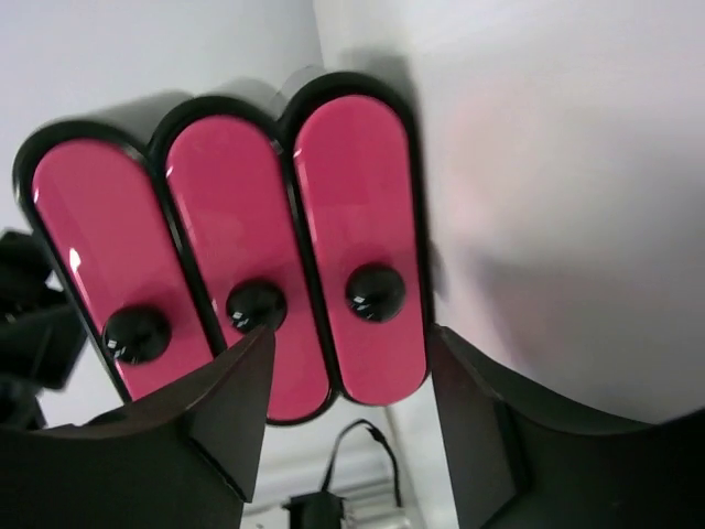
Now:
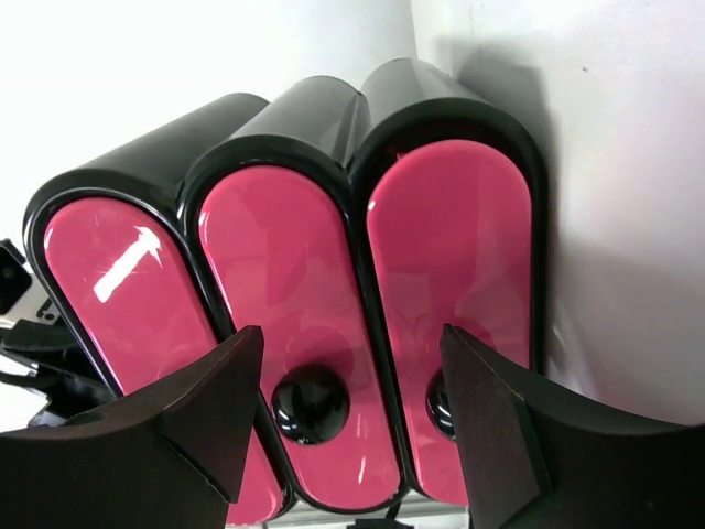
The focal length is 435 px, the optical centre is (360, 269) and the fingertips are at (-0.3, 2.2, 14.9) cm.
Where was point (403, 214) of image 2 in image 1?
[321, 151]
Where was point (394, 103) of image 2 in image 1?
[310, 77]
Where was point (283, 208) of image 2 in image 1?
[233, 149]
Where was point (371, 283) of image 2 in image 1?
[300, 210]
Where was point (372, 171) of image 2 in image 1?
[298, 120]
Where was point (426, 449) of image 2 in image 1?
[348, 346]
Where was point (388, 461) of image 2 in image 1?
[318, 365]
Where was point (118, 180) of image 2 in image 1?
[99, 127]
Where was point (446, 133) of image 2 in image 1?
[347, 92]
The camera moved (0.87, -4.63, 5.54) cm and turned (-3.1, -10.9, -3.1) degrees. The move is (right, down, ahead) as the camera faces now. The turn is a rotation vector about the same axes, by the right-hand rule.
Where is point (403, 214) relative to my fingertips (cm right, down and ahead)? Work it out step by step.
Same point in image 1: (321, 151)
Lens distortion: small
With the camera's turn undone = (321, 151) rotated by (3.1, 10.9, 3.1) degrees = (411, 125)
Parallax in y = 125 - 214 = -89 px
Pixels from centre = 125 - 269 = -144 px
Depth = (focal length · move down - pixels from centre · move ahead) / parallax = (435 · (-4.63) - (-144) · 5.54) / (-89) = (-2014.05 - (-797.76)) / (-89) = -1216.29 / (-89) = 13.7 cm
Right of the camera = (x - centre x) · depth / focal length = (403 - 360) · 13.7 / 435 = 1.4 cm
Down from the camera = (y - centre y) · depth / focal length = (214 - 269) · 13.7 / 435 = -1.7 cm
Offset = (right, down, depth) - fingertips = (1.4, -1.7, 13.7) - (-0.3, 2.2, 14.9) = (1.7, -3.9, -1.2) cm
Would the fingertips close on that exact spot? no
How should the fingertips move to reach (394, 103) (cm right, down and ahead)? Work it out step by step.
Same point in image 1: (310, 77)
Lens distortion: small
With the camera's turn undone = (310, 77) rotated by (3.1, 10.9, 3.1) degrees = (404, 48)
Parallax in y = 48 - 103 = -55 px
Pixels from centre = 48 - 269 = -221 px
Depth = (focal length · move down - pixels from centre · move ahead) / parallax = (435 · (-4.63) - (-221) · 5.54) / (-55) = (-2014.05 - (-1224.34)) / (-55) = -789.71 / (-55) = 14.4 cm
Right of the camera = (x - centre x) · depth / focal length = (394 - 360) · 14.4 / 435 = 1.1 cm
Down from the camera = (y - centre y) · depth / focal length = (103 - 269) · 14.4 / 435 = -5.5 cm
Offset = (right, down, depth) - fingertips = (1.1, -5.5, 14.4) - (-0.3, 2.2, 14.9) = (1.4, -7.7, -0.5) cm
Would the fingertips close on that exact spot? no
